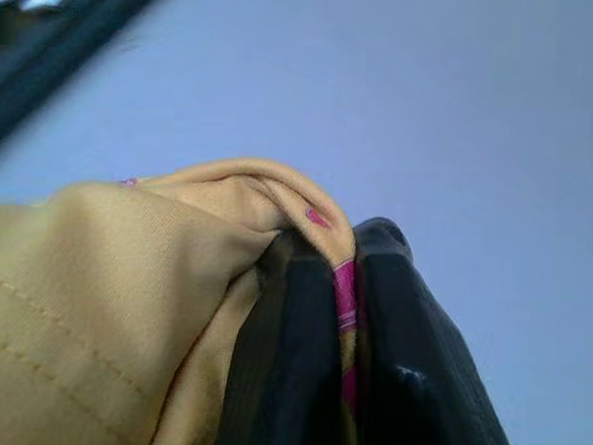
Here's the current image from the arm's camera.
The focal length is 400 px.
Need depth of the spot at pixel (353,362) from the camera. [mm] About 67 mm from the camera.
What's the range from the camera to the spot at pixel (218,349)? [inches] Around 3.1 in.
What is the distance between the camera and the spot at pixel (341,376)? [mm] Roughly 64 mm.
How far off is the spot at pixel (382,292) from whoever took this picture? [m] Somewhere near 0.065 m.
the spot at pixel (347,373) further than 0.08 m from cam No
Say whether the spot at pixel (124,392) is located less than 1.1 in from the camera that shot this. No
